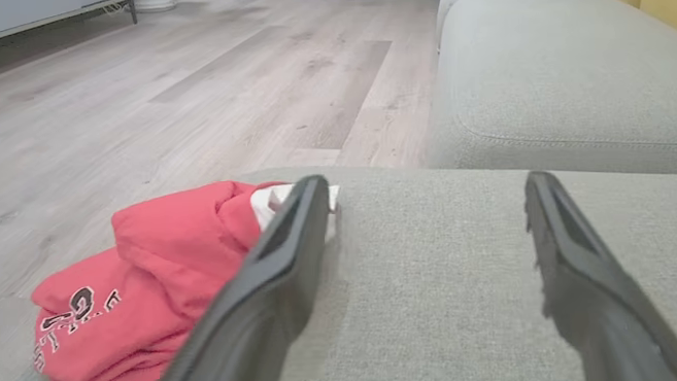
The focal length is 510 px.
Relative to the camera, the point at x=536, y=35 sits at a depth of 37 in.
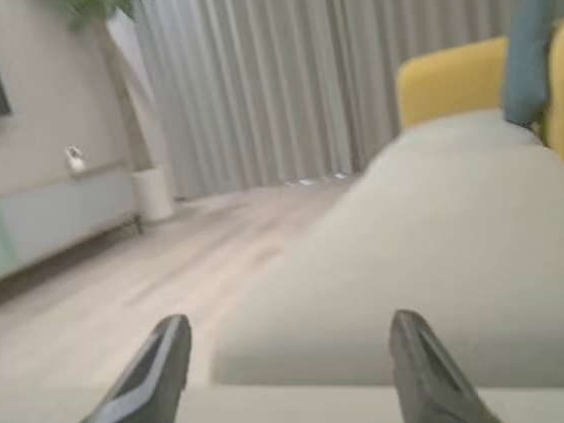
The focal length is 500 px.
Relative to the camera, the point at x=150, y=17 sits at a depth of 162 in.
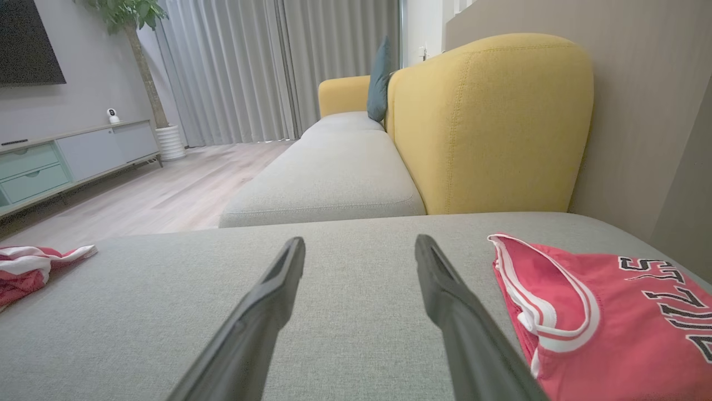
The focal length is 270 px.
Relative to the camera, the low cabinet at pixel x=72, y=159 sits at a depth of 77 in.
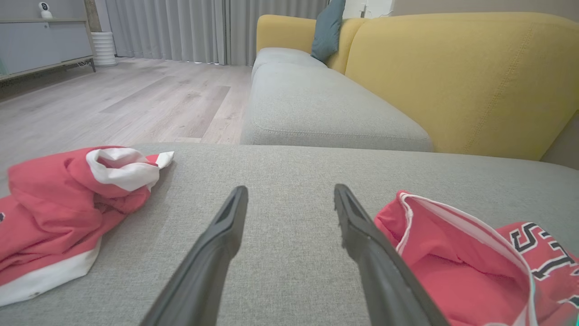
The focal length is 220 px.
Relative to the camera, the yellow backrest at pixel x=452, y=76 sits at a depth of 25 in.
